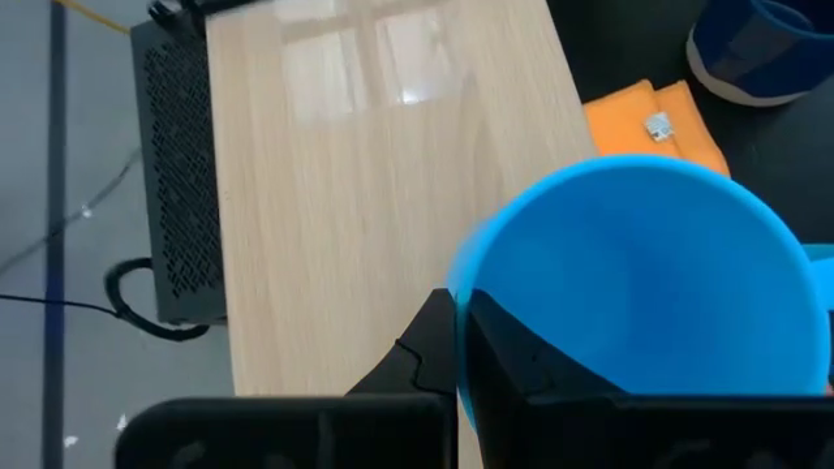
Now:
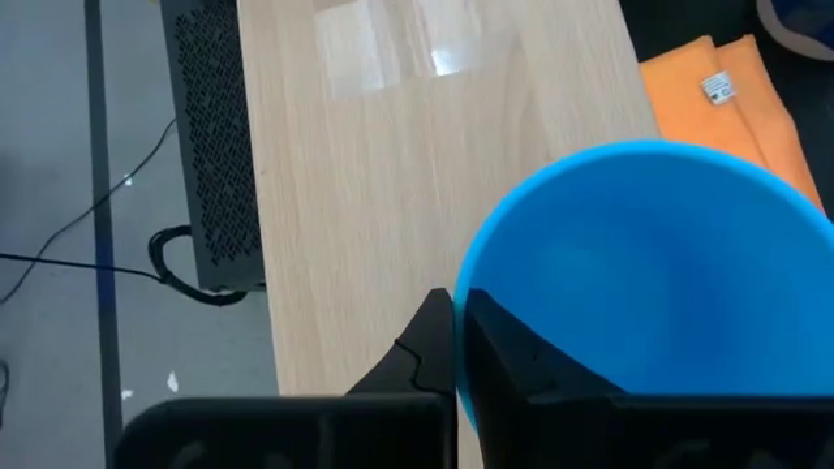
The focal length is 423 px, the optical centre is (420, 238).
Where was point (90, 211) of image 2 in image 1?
[42, 244]
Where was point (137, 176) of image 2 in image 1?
[97, 208]
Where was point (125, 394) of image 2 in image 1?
[69, 441]
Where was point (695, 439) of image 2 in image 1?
on the gripper
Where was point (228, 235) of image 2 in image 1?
[191, 266]
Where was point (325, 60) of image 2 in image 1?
[291, 89]
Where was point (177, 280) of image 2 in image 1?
[135, 315]
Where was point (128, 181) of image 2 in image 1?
[86, 213]
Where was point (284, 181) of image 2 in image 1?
[248, 203]
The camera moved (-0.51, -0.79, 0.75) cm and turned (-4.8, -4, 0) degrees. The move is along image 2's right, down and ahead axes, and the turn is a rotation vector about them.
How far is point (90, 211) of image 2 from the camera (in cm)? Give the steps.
Match in image 1: (42, 244)
Lens distortion: small
With the camera's turn undone = (42, 244) rotated by (4.8, 4, 0) degrees = (91, 209)
Disparity in y = 209 - 211 = -2 px, too small to triangulate
Estimated depth ≈ 141.9 cm
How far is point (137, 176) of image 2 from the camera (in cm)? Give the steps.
Match in image 1: (97, 208)
Lens distortion: small
With the camera's turn undone = (97, 208) rotated by (4.8, 4, 0) degrees = (139, 174)
Disparity in x = 139 - 137 = 2 px, too small to triangulate
Estimated depth ≈ 139.2 cm
